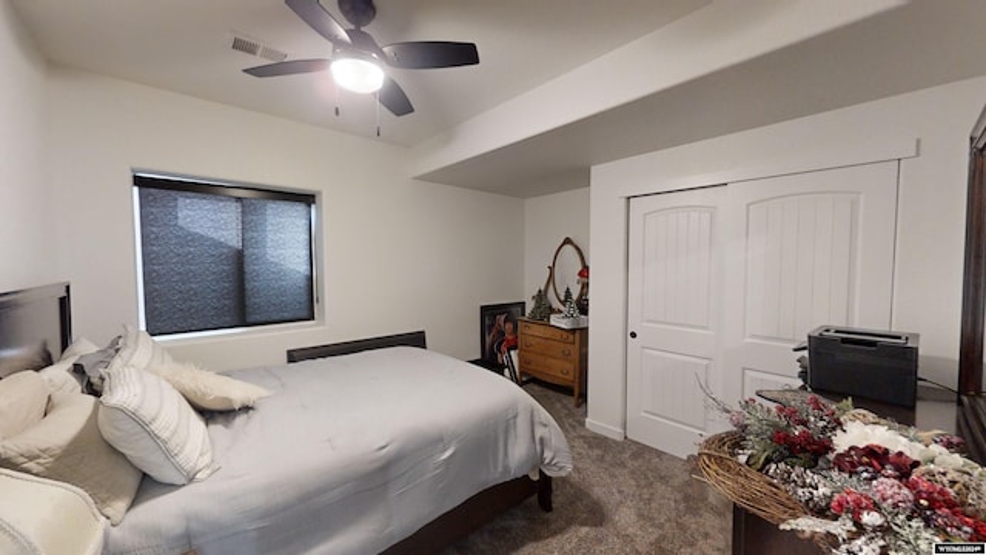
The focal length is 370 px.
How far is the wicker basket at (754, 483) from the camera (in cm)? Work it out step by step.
Edge pixels: (705, 438), (780, 524)
Actual size: about 24.3 cm
Apparent size = sqrt((780 - 705)^2 + (524 - 438)^2) = 114 px
Depth = focal length * actual size / apparent size = 370 * 24.3 / 114 = 78.9 cm
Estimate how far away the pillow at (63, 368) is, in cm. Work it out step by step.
Edge pixels: (50, 390), (99, 347)
Actual size: about 24.3 cm
Apparent size = sqrt((99 - 50)^2 + (390 - 347)^2) = 65 px
Depth = focal length * actual size / apparent size = 370 * 24.3 / 65 = 138.3 cm
